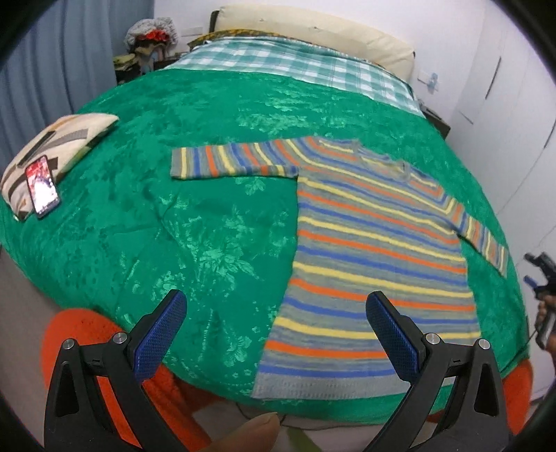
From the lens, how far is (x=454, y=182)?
0.504 metres

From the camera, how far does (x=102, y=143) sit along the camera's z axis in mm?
399

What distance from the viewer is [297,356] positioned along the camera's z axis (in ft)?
0.660

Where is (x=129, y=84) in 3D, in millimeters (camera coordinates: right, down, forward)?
(-763, -765, 732)

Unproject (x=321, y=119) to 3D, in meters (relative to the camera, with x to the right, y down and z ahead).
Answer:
(0.141, -0.334, 0.577)

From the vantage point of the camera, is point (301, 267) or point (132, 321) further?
point (301, 267)

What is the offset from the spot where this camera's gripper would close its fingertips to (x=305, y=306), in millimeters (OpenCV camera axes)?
(36, 55, 109)

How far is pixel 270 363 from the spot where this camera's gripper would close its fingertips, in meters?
0.117

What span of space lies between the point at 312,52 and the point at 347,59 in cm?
25.7

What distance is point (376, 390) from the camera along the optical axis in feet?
0.592

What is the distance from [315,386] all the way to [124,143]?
603 mm

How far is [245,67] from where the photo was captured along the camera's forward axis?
99.7 centimetres

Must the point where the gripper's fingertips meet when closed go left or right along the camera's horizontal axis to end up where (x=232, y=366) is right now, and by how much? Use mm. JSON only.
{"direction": "left", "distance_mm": 44}

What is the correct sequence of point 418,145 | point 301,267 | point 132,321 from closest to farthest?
point 132,321
point 301,267
point 418,145

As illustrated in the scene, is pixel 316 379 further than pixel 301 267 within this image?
No

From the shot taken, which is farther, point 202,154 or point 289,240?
point 202,154

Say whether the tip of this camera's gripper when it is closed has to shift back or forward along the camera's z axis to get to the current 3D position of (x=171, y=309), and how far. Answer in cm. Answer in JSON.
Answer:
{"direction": "back", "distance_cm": 4.7}

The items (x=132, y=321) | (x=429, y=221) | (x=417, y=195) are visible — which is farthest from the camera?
(x=417, y=195)

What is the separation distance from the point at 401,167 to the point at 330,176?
0.234 metres

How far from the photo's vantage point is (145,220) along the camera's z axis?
0.910ft

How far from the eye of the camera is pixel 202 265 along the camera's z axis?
0.833 feet

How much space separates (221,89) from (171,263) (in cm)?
71.0

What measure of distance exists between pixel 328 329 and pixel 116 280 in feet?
0.865

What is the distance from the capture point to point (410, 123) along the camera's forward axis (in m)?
0.780

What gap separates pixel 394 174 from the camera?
44.5cm

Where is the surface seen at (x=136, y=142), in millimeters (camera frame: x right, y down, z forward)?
(-333, -211, 405)

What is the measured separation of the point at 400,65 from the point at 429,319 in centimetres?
184.5
